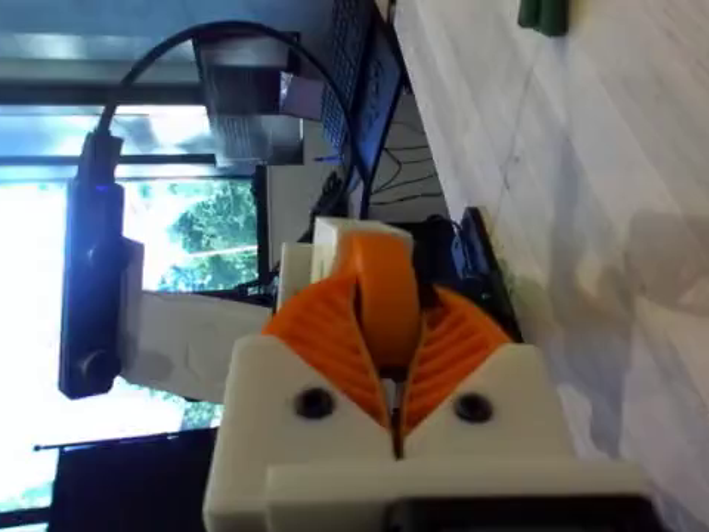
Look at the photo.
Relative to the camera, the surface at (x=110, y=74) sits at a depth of 3.274 metres.
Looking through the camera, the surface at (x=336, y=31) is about 1.089 metres away.
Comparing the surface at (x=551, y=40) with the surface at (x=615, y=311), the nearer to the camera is the surface at (x=615, y=311).
